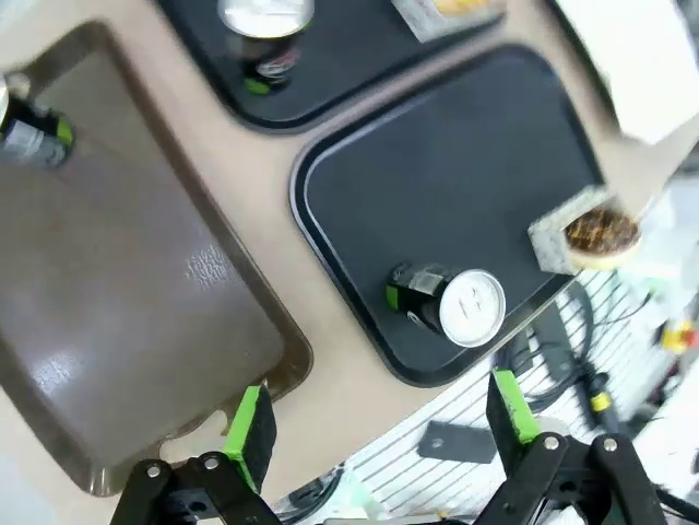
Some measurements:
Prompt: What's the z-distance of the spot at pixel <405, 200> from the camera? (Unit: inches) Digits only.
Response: 14.2

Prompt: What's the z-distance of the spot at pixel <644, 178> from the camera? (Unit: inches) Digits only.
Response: 17.5

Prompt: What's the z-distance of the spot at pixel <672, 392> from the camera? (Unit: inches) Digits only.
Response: 26.1

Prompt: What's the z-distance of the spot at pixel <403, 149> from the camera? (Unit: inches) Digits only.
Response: 14.0

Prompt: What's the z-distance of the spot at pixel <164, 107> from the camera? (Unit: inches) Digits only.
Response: 11.9

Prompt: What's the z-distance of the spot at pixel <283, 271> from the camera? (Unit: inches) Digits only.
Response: 13.5

